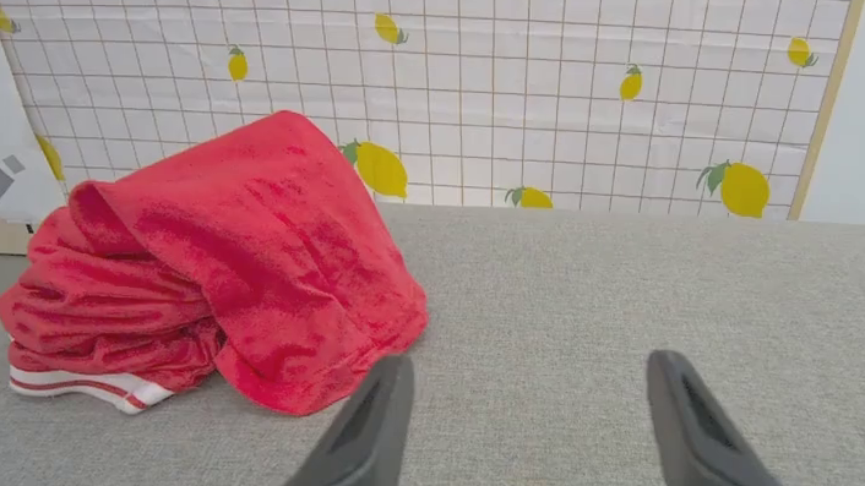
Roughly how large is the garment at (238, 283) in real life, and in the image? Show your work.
True size: about 17.6 cm
Opposite edges: (10, 366), (387, 229)
Size in pixels = sqrt((387 - 10)^2 + (366 - 229)^2) = 401 px
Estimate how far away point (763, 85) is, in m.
0.86
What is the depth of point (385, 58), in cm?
86.4
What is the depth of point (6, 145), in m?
0.96
